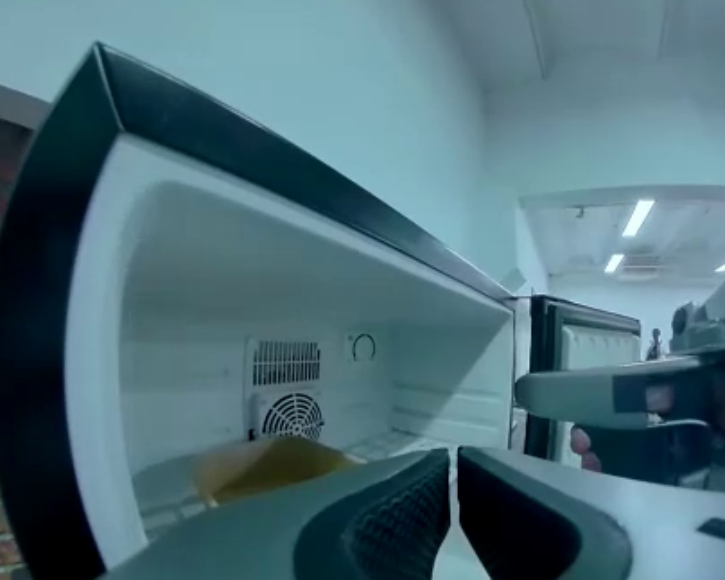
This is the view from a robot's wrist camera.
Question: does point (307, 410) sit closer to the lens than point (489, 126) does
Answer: Yes.

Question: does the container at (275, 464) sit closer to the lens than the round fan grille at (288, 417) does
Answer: Yes.

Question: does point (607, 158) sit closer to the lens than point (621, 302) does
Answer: Yes.

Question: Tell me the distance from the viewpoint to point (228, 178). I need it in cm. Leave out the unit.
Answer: 8.1

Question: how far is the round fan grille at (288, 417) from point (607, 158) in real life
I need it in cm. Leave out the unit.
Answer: 202.0

